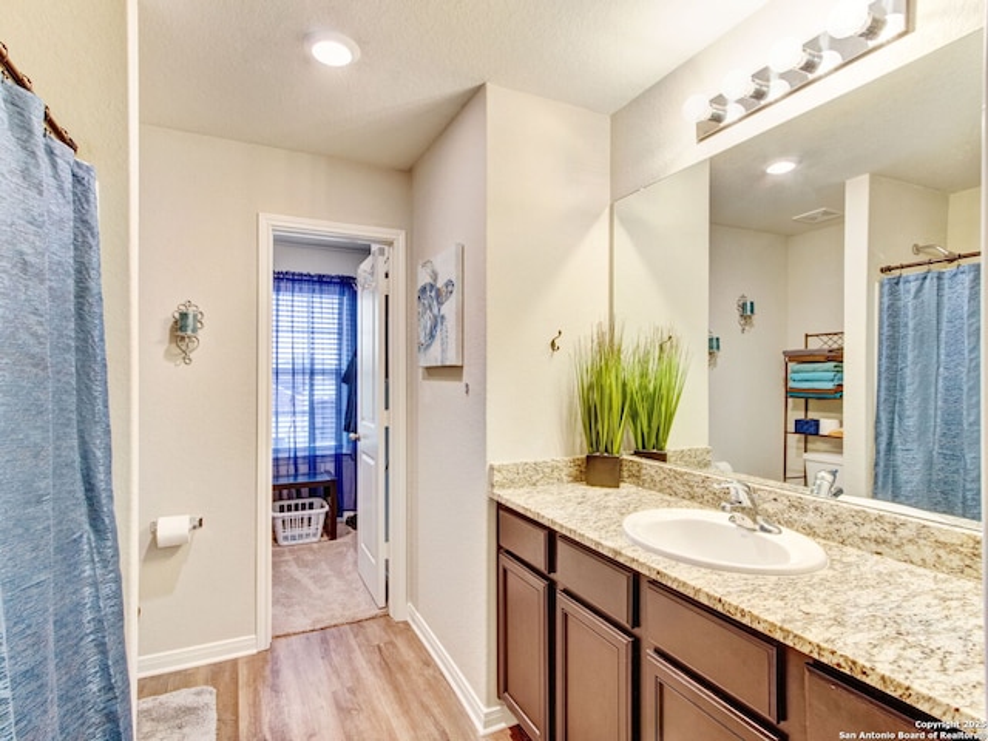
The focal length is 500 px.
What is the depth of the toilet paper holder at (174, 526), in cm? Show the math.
Edges: (151, 526), (203, 526)
True span: about 24.3 cm
Span in pixels = 203 - 151 = 52 px
Depth = focal length * true span / span in pixels = 500 * 24.3 / 52 = 233.7 cm
